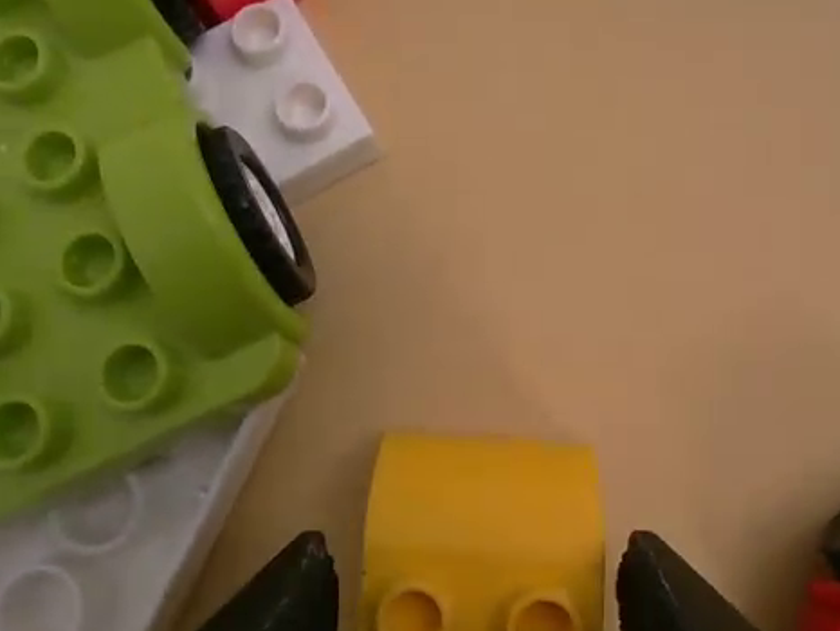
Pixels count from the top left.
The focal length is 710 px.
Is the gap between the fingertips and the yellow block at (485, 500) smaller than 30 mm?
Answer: yes
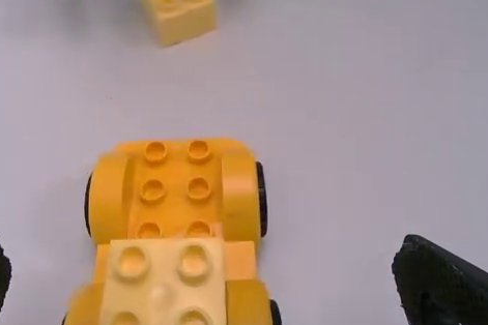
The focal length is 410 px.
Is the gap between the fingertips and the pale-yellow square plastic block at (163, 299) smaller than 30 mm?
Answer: yes
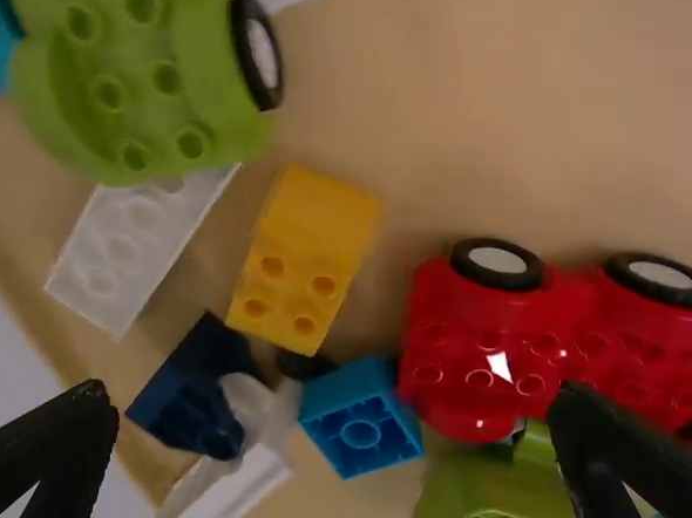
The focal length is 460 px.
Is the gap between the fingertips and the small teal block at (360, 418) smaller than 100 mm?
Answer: yes
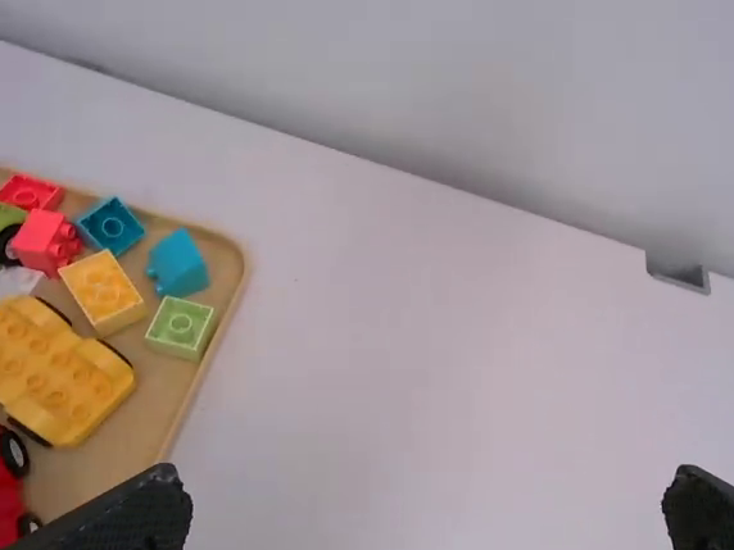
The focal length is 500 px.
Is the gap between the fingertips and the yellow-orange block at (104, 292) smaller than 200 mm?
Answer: no
